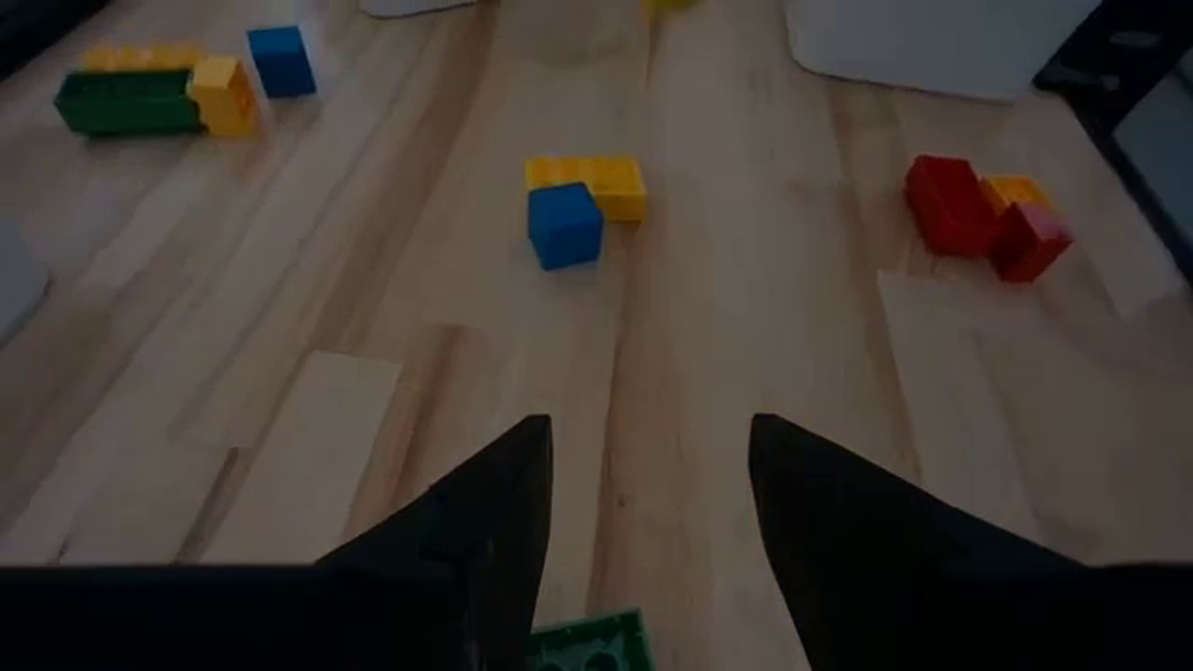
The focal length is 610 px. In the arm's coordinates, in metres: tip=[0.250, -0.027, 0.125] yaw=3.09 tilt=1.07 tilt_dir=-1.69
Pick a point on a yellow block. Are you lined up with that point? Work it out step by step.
Yellow block: at (1009, 189)
Spot straight below the gripper: (592, 626)
Gap right in the image ~ 0.242 m
Gap up in the image ~ 0.243 m
Image right, in the arm's axes = (cos(yaw), sin(yaw)) = (cos(3.09), sin(3.09)) = (-0.999, 0.052)
Image up, in the arm's axes = (-sin(yaw), cos(yaw)) = (-0.052, -0.999)
Move = gap right * image right + gap up * image up = 0.242 * (-0.999, 0.052) + 0.243 * (-0.052, -0.999) = (-0.254, -0.230) m
Target = tip + move = (0.250, -0.027) + (-0.254, -0.230) = (-0.004, -0.257) m
Length of the move = sqrt((-0.254)**2 + (-0.230)**2) = 0.343 m
Lined up (within 0.02 m)? 0.343 >= 0.02, so no
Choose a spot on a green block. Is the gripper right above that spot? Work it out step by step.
Green block: at (114, 103)
Spot straight below the gripper: (592, 626)
Gap right in the image ~ -0.266 m
Gap up in the image ~ 0.253 m
Image right, in the arm's axes = (cos(yaw), sin(yaw)) = (cos(3.09), sin(3.09)) = (-0.999, 0.052)
Image up, in the arm's axes = (-sin(yaw), cos(yaw)) = (-0.052, -0.999)
Move = gap right * image right + gap up * image up = -0.266 * (-0.999, 0.052) + 0.253 * (-0.052, -0.999) = (0.253, -0.267) m
Target = tip + move = (0.250, -0.027) + (0.253, -0.267) = (0.503, -0.294) m
Length of the move = sqrt(0.253**2 + (-0.267)**2) = 0.368 m
Lined up (within 0.02 m)? 0.368 >= 0.02, so no
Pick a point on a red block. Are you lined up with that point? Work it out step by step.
Red block: at (946, 198)
Spot straight below the gripper: (592, 626)
Gap right in the image ~ 0.197 m
Gap up in the image ~ 0.229 m
Image right, in the arm's axes = (cos(yaw), sin(yaw)) = (cos(3.09), sin(3.09)) = (-0.999, 0.052)
Image up, in the arm's axes = (-sin(yaw), cos(yaw)) = (-0.052, -0.999)
Move = gap right * image right + gap up * image up = 0.197 * (-0.999, 0.052) + 0.229 * (-0.052, -0.999) = (-0.209, -0.219) m
Target = tip + move = (0.250, -0.027) + (-0.209, -0.219) = (0.041, -0.246) m
Length of the move = sqrt((-0.209)**2 + (-0.219)**2) = 0.303 m
Lined up (within 0.02 m)? 0.303 >= 0.02, so no
